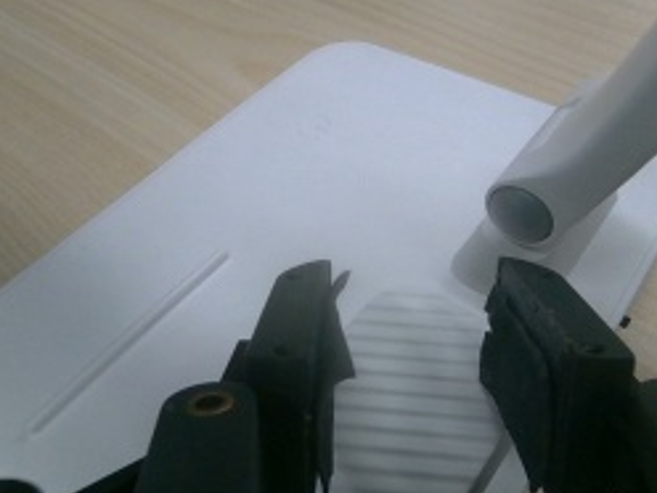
Range to the spot at pixel (51,115) (cm)? 20.5 cm
Range to the spot at pixel (276,64) (cm)? 21.2 cm
Range to the spot at pixel (380,483) (cm)? 8.9 cm
Range to the spot at pixel (345,465) (cm)? 9.1 cm
Range to the spot at pixel (25,327) (cm)? 13.2 cm
Range to the spot at pixel (478,306) (cm)? 10.8 cm
What depth does the camera see the spot at pixel (194,165) at (cm)? 16.8 cm
